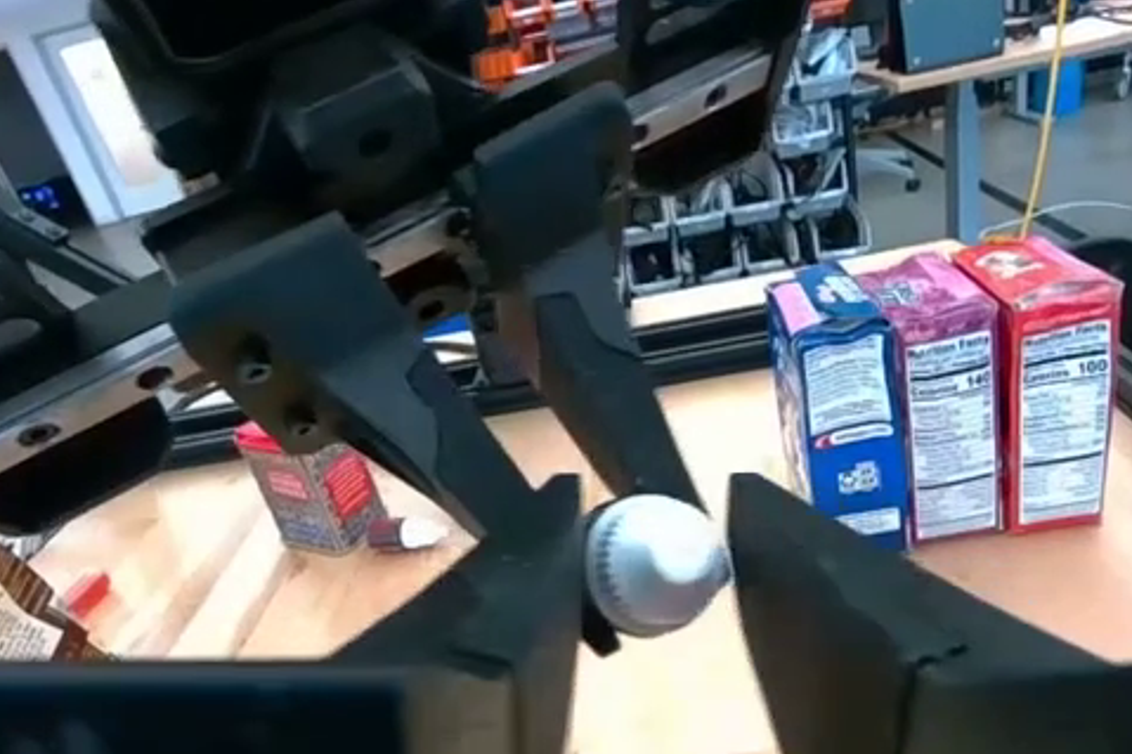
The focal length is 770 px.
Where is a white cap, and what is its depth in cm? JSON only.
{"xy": [655, 549], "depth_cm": 9.2}
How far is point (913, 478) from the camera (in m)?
0.343
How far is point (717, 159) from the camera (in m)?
0.183
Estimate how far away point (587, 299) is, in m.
0.126
